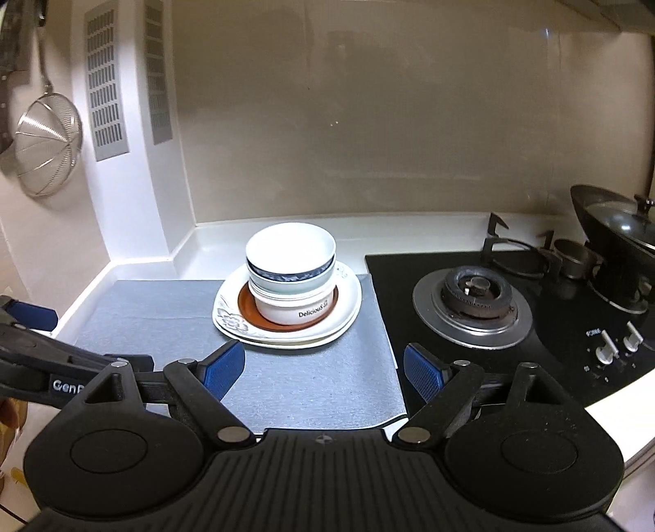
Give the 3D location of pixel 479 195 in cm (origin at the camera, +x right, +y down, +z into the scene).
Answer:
(35.6, -17.9, 62.2)

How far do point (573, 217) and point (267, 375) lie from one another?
34.40 inches

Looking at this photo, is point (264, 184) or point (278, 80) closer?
point (278, 80)

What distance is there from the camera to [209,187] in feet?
1.949

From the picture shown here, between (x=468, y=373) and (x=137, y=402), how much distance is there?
9.4cm

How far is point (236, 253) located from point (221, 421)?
1.949 ft

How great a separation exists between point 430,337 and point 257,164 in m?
0.451

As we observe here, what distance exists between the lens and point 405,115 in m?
0.531

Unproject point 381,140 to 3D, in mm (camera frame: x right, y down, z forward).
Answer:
(114, -263, 559)

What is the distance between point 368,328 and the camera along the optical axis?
0.397 metres

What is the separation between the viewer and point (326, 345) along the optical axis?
38.9 cm

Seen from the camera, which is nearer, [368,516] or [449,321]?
[368,516]

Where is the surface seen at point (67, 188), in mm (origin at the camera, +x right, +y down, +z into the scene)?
(-433, -144, 367)

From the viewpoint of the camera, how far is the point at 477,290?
41.7 cm

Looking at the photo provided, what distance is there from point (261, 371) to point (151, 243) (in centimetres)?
32.9

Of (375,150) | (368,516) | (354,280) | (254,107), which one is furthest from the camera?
(375,150)

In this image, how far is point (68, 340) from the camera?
352mm

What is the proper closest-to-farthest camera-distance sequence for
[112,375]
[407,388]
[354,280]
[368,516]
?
[368,516]
[112,375]
[407,388]
[354,280]

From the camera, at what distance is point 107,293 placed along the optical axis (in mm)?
466

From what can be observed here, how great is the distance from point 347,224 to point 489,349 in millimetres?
385

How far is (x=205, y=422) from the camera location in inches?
2.38

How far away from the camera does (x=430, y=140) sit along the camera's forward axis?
55.8 centimetres

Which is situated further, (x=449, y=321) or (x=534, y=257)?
(x=534, y=257)
